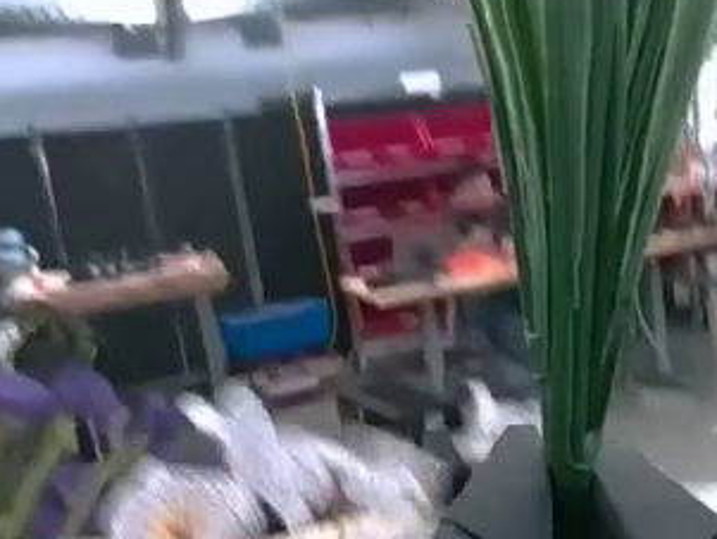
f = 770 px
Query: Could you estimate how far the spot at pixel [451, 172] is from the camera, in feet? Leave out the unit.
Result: 12.8
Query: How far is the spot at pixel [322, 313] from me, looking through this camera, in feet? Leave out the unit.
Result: 13.2
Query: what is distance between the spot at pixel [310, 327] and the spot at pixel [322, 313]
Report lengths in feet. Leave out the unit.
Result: 0.3
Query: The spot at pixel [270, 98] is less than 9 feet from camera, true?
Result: No.
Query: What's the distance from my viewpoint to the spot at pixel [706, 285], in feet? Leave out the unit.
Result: 13.8
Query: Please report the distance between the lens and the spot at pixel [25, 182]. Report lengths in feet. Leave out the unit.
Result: 14.4
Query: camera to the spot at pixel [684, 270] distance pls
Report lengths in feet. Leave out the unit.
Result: 13.7
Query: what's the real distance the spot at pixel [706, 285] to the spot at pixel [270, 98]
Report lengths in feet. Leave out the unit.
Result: 8.7
